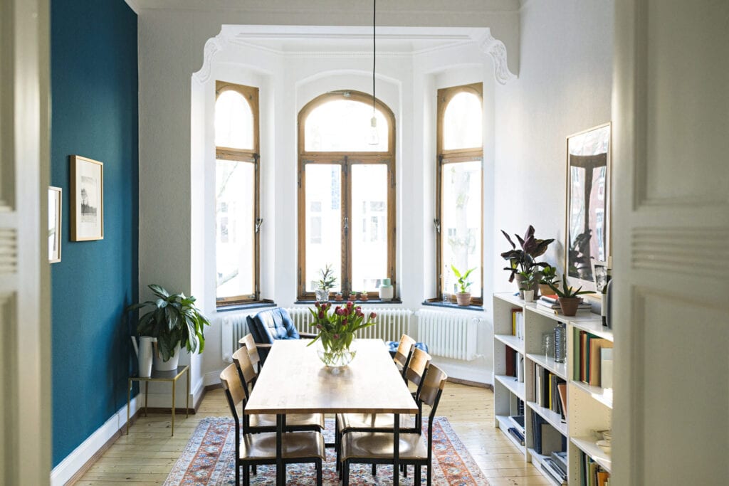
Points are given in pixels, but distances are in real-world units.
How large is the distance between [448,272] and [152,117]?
360 cm

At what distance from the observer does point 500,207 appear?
621 cm

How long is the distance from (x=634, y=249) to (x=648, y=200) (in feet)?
0.43

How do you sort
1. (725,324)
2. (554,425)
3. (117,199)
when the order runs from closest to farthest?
(725,324) → (554,425) → (117,199)

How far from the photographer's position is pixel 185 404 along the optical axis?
18.8ft

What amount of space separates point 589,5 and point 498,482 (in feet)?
10.8

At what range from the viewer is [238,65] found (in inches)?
265

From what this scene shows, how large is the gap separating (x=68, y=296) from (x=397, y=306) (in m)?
3.89

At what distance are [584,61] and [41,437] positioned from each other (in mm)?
3992

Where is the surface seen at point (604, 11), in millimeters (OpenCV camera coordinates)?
(1536, -1483, 3916)

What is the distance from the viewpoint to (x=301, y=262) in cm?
732

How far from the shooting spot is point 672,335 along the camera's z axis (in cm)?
132

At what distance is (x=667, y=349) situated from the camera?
1.34 metres

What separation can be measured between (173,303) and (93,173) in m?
1.34

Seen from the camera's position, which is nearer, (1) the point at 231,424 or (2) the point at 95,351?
(2) the point at 95,351

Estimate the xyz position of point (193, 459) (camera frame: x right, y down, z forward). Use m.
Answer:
(-1.27, 1.61, 4.55)

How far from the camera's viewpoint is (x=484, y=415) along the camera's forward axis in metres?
5.70

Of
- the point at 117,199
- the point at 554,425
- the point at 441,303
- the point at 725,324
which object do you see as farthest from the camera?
the point at 441,303

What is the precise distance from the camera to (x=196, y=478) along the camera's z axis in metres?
4.17

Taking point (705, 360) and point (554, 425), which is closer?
point (705, 360)

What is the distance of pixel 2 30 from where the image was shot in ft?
4.17

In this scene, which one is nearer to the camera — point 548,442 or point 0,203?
point 0,203

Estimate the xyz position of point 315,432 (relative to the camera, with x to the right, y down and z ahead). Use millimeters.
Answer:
(-303, 1162, 3746)
